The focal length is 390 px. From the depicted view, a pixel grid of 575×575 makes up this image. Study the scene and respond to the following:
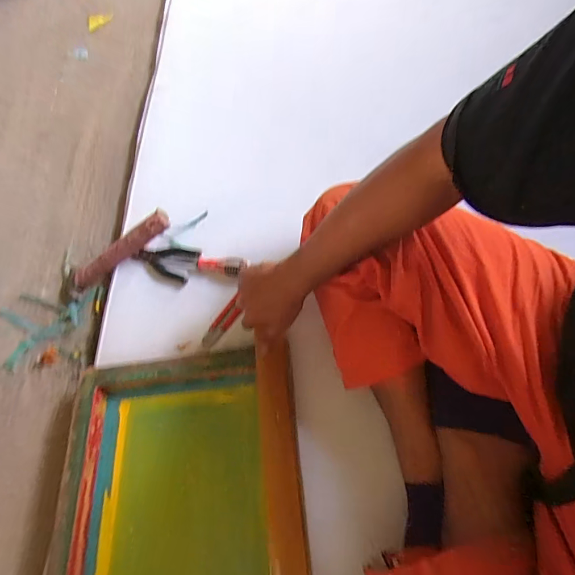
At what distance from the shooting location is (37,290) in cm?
79.0

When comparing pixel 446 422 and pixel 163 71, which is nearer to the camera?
pixel 446 422

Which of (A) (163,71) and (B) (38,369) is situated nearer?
(B) (38,369)

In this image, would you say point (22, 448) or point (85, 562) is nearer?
point (85, 562)

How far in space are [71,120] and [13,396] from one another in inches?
27.48

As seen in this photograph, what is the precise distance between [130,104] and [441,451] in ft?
3.469

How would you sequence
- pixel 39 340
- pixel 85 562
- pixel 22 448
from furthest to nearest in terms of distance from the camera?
pixel 39 340, pixel 22 448, pixel 85 562

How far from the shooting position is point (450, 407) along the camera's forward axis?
19.15 inches

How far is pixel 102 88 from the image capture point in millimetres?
1016

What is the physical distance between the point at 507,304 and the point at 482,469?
195 mm

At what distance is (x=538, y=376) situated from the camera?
43.5 centimetres

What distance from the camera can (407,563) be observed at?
0.434 metres

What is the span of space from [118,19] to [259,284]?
1.104 metres

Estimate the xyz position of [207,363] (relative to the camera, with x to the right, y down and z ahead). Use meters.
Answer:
(-0.129, 0.123, 0.623)

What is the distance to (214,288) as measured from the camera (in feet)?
2.341

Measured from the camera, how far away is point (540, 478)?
412 mm

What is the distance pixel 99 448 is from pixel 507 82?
696 millimetres

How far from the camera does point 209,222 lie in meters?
0.834

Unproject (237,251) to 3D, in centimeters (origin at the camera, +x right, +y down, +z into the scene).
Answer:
(-10.7, -7.6, 83.0)

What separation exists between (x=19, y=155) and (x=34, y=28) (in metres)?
0.484

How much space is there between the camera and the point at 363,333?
528mm

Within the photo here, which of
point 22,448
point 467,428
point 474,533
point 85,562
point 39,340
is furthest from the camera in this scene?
point 39,340

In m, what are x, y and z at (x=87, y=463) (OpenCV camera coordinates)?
(-0.307, 0.271, 0.594)
